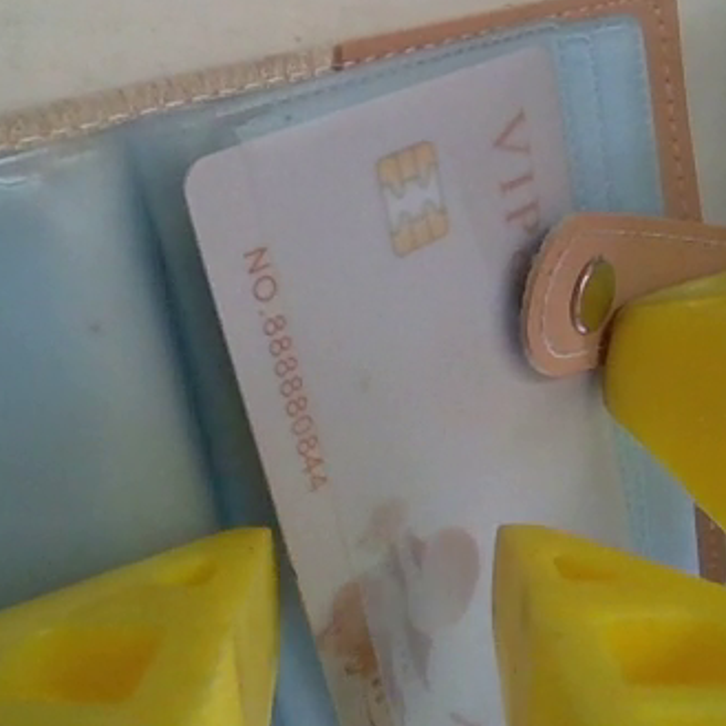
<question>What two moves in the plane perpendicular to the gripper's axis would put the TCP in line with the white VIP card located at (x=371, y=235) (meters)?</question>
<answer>left by 0.001; up by 0.031</answer>
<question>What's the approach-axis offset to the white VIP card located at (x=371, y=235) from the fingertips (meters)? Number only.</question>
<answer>0.020</answer>
